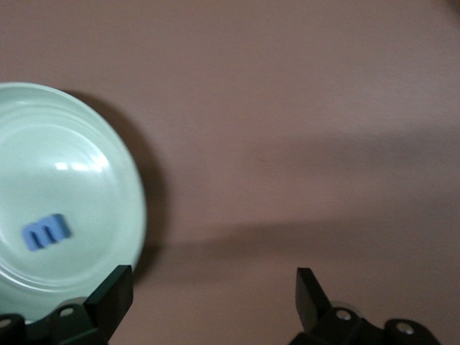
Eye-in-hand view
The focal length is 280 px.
How far is the green plate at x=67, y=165 laterally from where the fingertips are?
Answer: 13 cm to the left or so.
Along the approach direction, how far is the green plate past the fingertips?
Answer: I'd say 8 cm.
